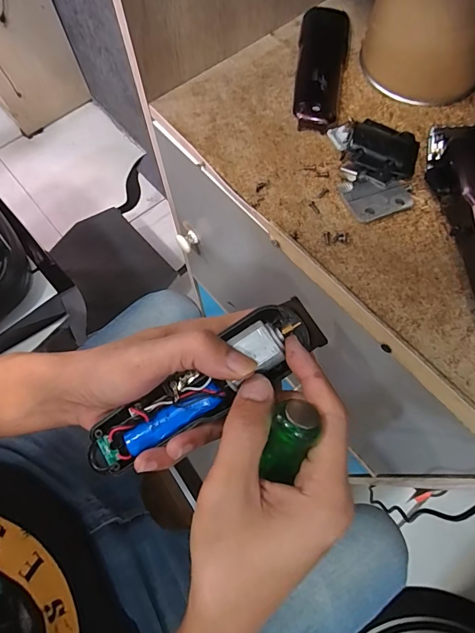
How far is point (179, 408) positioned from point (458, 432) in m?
0.187

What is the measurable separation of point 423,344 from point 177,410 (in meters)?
0.161

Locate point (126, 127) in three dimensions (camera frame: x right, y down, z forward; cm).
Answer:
(-41.3, -70.6, 148.3)

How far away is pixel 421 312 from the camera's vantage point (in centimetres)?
26.0

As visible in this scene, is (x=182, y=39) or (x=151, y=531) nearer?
(x=182, y=39)

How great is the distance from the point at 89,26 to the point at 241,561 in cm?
142.3

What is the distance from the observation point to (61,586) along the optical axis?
1.154 feet

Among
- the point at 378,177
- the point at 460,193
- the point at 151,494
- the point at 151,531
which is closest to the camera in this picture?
the point at 460,193

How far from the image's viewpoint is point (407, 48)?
0.295 metres

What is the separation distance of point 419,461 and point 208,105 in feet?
1.173

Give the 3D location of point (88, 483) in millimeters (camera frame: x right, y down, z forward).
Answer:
(-175, 197, 468)

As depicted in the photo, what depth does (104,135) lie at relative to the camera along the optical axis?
148.6 centimetres

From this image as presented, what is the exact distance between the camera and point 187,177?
1.256 m

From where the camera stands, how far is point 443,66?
0.293m

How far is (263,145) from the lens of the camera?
1.032ft

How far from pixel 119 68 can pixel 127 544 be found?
1263 mm

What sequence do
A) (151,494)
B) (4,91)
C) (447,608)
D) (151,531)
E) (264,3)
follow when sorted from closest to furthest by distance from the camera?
1. (264,3)
2. (151,531)
3. (151,494)
4. (447,608)
5. (4,91)

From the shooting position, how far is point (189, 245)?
1.488ft

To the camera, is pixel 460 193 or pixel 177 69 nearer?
pixel 460 193

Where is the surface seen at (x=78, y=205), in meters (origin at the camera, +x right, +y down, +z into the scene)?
(-0.556, -0.389, 1.392)

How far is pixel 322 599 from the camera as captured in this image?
472 mm

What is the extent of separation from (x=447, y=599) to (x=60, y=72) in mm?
1915

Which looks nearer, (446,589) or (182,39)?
(182,39)
